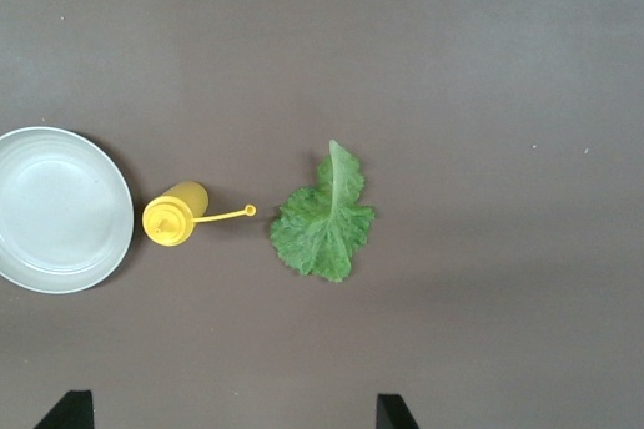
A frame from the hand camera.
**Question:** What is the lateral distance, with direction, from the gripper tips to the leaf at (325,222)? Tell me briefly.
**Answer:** Something like 0.078 meters to the right.

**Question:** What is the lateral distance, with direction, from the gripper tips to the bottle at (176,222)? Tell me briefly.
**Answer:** Something like 0.072 meters to the left.

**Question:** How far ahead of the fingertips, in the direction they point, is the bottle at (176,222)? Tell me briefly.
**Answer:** 0.278 meters from the fingertips.

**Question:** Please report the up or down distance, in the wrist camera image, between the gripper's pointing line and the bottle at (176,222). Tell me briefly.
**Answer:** Looks like 0.034 meters up.

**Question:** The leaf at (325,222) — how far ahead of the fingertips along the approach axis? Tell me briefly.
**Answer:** 0.413 meters.

